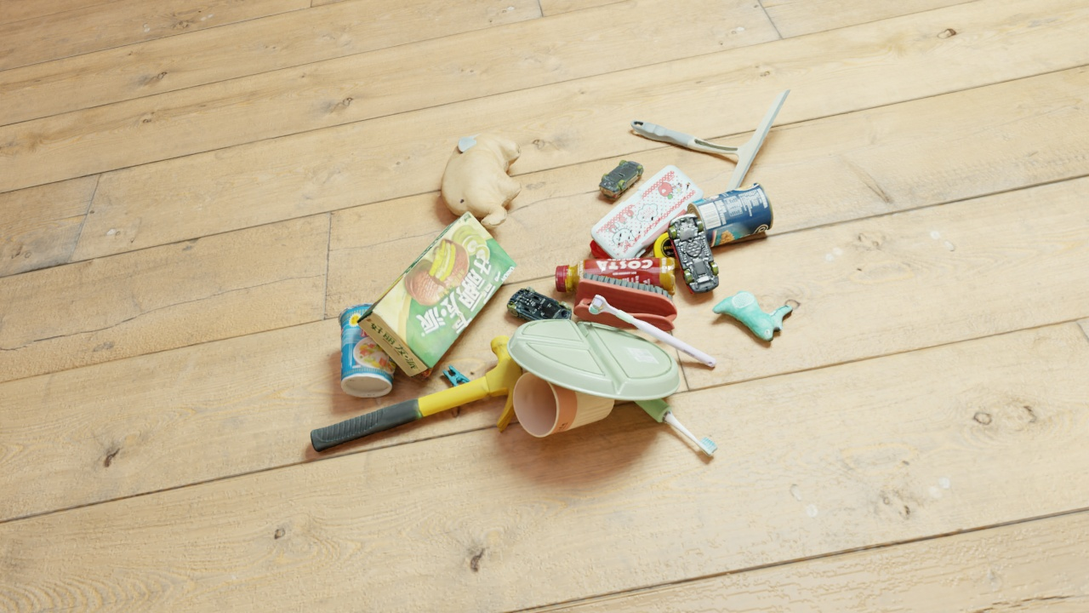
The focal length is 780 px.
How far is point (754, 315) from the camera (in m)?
1.080
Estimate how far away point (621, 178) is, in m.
1.287
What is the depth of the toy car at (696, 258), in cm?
114.3
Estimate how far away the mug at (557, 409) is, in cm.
100.8
